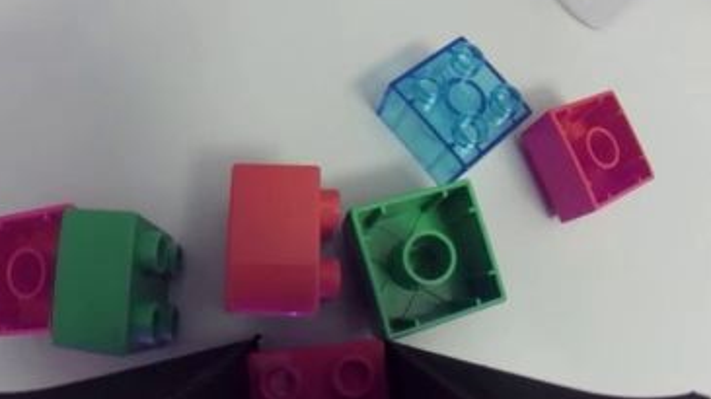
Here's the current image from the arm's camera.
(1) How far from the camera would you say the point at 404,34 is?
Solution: 5.7 inches.
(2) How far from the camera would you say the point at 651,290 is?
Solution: 5.2 inches.
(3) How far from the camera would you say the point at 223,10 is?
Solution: 5.4 inches.
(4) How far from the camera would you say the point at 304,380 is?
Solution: 3.4 inches.
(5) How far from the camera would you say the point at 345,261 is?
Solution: 4.7 inches.
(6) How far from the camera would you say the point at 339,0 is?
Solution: 5.7 inches.
